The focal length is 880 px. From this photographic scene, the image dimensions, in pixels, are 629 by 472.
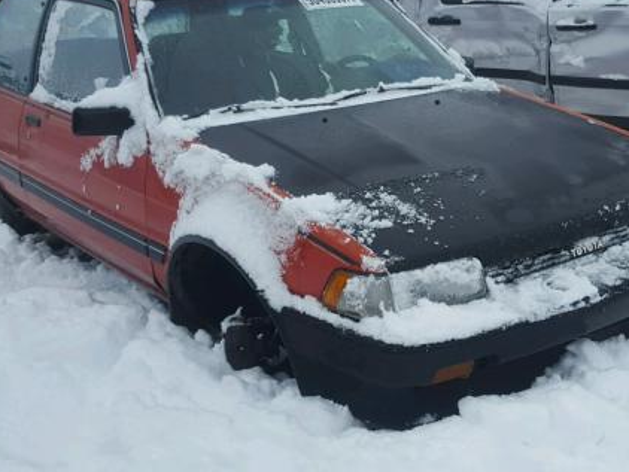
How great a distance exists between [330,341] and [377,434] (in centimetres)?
38

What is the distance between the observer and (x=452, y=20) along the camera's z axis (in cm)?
665

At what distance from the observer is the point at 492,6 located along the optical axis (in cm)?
647

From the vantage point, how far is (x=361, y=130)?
139 inches

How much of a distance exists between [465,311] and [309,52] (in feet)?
5.73

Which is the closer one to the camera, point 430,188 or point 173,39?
point 430,188

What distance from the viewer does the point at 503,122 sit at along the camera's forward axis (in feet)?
12.2

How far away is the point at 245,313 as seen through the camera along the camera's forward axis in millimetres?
3457

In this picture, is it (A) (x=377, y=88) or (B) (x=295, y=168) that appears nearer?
(B) (x=295, y=168)

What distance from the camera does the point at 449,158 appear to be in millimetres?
3313

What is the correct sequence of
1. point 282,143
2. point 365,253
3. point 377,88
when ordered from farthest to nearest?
1. point 377,88
2. point 282,143
3. point 365,253

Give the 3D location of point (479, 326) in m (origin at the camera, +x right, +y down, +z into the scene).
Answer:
(0.51, 0.28, 2.74)

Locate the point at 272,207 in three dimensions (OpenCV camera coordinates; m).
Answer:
(-0.14, -0.10, 3.00)

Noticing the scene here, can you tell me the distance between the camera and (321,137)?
345 centimetres

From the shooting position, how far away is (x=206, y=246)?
3251 millimetres

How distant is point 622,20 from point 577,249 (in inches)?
134

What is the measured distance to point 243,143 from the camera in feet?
11.1

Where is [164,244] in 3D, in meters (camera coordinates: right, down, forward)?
(-0.60, 0.04, 3.56)

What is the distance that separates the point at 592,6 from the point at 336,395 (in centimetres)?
411

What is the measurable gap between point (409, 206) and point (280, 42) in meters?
1.38

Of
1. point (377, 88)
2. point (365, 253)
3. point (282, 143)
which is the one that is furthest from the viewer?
point (377, 88)

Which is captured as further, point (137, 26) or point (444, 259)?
point (137, 26)

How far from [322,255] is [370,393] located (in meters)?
0.49
